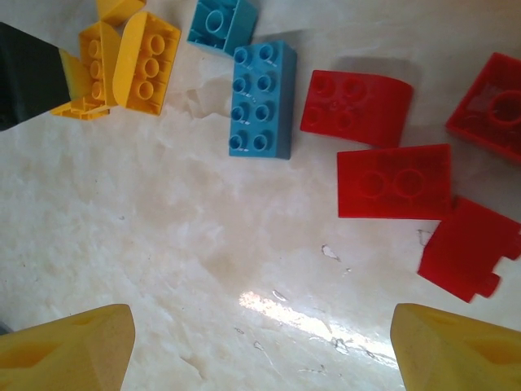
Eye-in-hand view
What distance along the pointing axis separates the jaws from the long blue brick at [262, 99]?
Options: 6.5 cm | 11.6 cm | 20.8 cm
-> 11.6 cm
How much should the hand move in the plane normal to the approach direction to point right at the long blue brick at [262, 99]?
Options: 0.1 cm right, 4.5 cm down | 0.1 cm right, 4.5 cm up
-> 0.1 cm right, 4.5 cm up
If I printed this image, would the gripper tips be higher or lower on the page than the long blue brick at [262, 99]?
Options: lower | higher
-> lower
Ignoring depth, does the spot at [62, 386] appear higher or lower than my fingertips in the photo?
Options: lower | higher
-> lower
